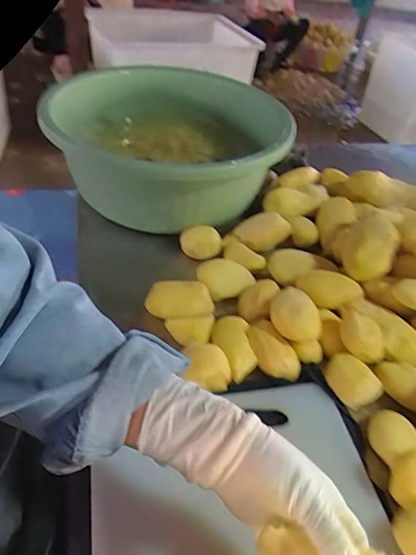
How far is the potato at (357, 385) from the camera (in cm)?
50.9
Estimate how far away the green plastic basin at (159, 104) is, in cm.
73.5
